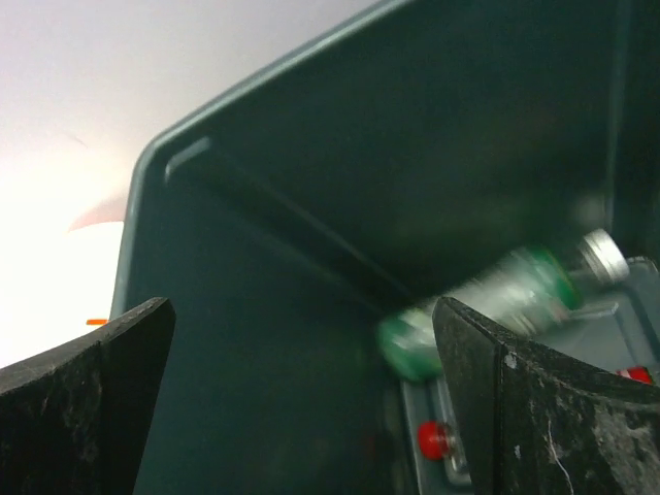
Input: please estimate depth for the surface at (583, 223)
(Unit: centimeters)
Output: I'd say 37.1 centimeters.
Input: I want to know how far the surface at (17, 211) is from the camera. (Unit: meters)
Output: I'd say 0.447 meters.
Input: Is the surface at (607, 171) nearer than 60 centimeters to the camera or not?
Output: Yes
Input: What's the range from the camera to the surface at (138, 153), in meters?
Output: 0.406 meters, roughly.
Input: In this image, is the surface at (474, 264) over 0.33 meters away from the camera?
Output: Yes
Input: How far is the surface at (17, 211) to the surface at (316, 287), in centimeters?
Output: roughly 32.3 centimeters
